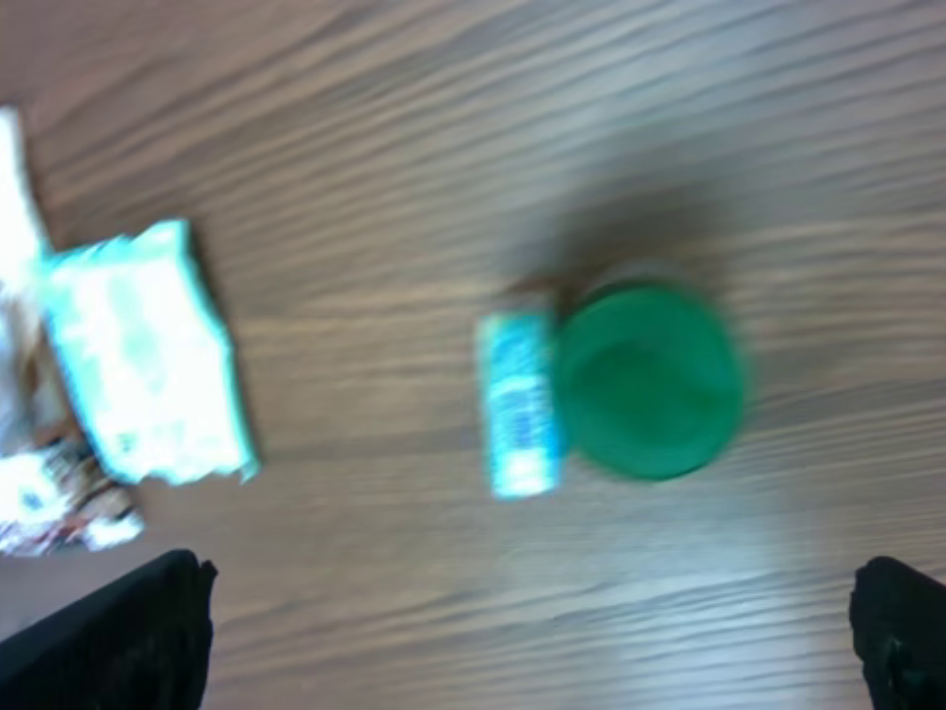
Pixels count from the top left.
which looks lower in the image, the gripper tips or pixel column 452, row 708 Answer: pixel column 452, row 708
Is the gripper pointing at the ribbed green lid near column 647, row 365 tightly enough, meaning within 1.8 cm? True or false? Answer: false
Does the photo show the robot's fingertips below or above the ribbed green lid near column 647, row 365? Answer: below
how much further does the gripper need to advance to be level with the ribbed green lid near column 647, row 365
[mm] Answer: ~112 mm
